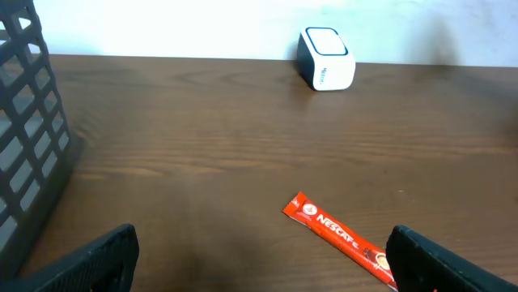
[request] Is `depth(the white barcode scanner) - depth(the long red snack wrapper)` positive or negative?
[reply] positive
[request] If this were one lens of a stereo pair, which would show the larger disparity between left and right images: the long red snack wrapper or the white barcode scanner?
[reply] the long red snack wrapper
